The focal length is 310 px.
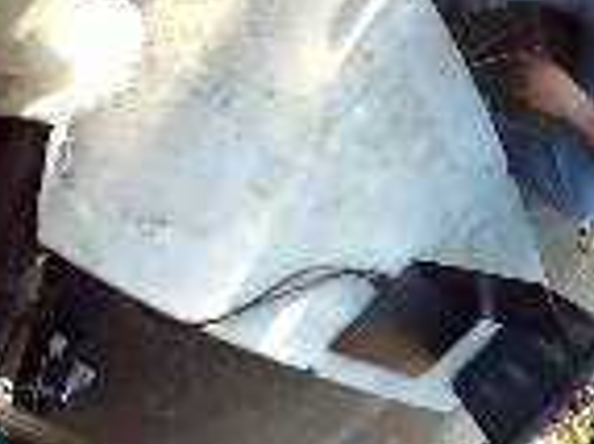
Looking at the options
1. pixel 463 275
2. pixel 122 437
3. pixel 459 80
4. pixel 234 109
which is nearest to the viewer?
pixel 234 109

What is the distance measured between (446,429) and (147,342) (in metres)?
2.594

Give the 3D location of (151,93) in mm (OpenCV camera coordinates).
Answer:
(-169, -144, 334)

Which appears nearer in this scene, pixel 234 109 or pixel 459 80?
pixel 234 109

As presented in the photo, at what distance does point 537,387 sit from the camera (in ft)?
1.851

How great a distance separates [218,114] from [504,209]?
57.5 centimetres

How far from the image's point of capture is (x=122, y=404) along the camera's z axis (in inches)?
45.68

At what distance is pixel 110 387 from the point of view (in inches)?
43.66

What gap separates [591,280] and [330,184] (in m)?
3.002

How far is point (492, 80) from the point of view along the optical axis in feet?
3.466

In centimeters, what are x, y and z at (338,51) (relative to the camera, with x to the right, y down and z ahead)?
(4.4, -21.4, 36.3)

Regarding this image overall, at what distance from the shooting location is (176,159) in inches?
14.74

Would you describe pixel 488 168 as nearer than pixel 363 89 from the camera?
No

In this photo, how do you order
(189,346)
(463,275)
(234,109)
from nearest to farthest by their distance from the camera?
1. (234,109)
2. (463,275)
3. (189,346)

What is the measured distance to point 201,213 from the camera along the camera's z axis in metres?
0.413

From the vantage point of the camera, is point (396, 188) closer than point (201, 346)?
Yes

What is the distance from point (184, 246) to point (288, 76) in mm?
258

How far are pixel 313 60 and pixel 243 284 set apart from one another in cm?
32.9

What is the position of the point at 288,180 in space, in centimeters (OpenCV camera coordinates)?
(-1.2, -5.5, 42.2)

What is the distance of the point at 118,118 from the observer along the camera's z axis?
336 mm

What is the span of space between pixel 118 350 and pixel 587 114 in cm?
151.1

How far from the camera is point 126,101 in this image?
33.1 cm

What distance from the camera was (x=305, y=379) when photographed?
1373 mm
